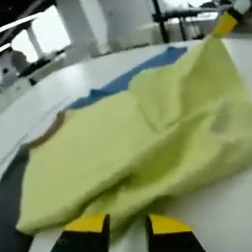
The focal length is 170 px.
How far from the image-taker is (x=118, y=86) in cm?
39.8

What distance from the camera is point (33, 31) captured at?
4.458 m

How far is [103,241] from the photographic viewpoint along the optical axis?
2.93 inches

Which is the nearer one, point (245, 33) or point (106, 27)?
point (245, 33)

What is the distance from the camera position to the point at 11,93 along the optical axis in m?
1.920

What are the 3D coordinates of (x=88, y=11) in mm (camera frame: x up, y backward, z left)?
(2812, -3481, 907)

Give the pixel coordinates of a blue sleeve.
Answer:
(132, 76)

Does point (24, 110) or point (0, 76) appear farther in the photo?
point (0, 76)

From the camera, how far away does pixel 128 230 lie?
13.1cm

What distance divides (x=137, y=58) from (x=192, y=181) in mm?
548

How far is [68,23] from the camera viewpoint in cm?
370.9

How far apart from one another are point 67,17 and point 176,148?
473.0cm

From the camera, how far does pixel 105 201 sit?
0.145 m

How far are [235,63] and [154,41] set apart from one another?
6.109 feet

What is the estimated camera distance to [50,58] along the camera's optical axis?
2.533m

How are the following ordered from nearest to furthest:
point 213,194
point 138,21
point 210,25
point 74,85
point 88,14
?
point 213,194 → point 74,85 → point 210,25 → point 88,14 → point 138,21

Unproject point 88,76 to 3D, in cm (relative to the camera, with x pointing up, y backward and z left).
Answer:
(17.7, -59.1, 13.1)

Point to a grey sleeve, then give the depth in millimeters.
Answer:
(1,211), 186 millimeters

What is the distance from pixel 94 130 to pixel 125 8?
15.736ft
